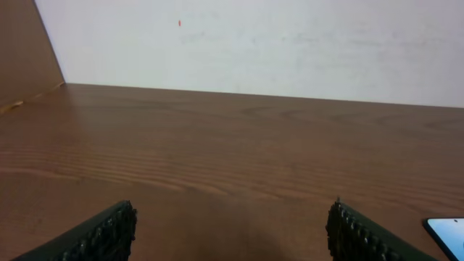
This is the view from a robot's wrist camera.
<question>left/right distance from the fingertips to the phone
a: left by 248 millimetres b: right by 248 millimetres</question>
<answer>b: right by 248 millimetres</answer>
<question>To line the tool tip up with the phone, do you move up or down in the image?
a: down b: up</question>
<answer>a: down</answer>
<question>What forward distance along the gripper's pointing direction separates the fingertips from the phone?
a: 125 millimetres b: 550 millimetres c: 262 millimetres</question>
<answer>a: 125 millimetres</answer>
